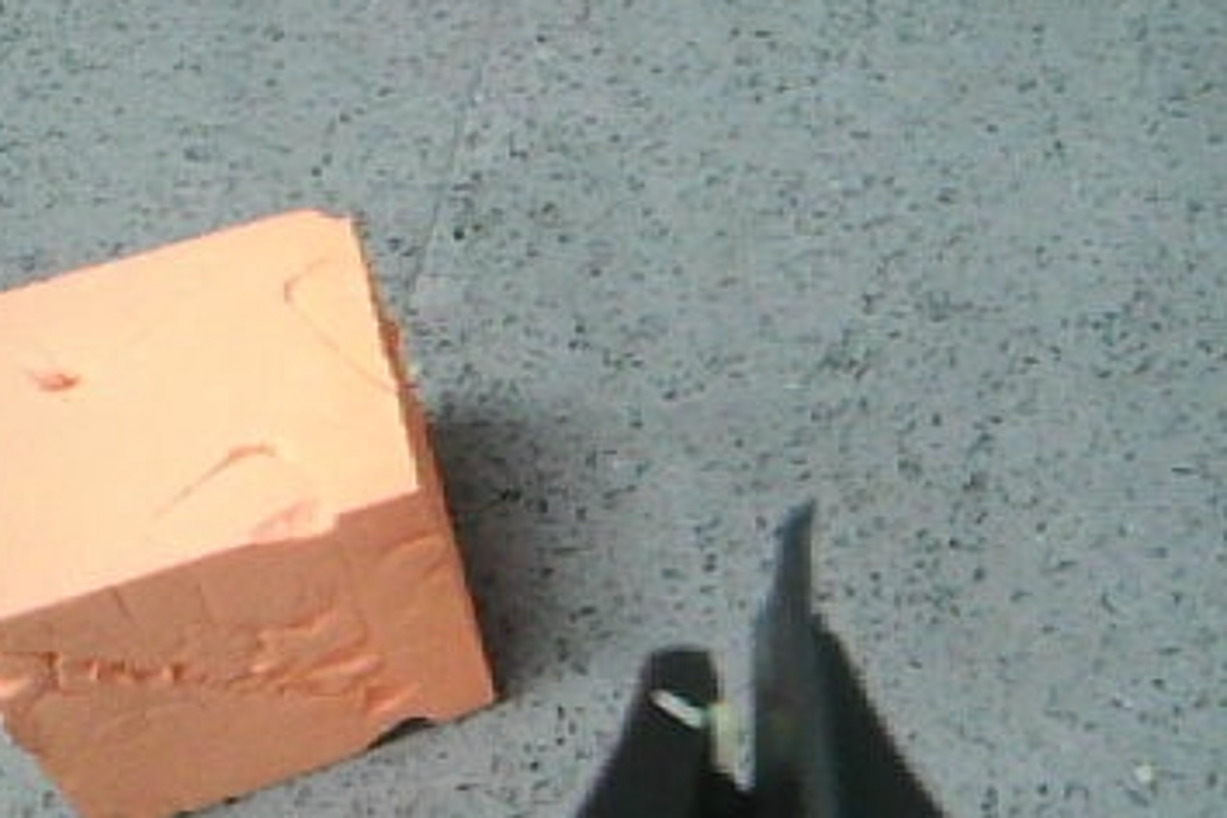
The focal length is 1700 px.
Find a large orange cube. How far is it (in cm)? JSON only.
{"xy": [199, 587], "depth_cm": 22.5}
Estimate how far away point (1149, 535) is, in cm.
28.2
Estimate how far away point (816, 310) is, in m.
0.320
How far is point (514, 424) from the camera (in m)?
0.308
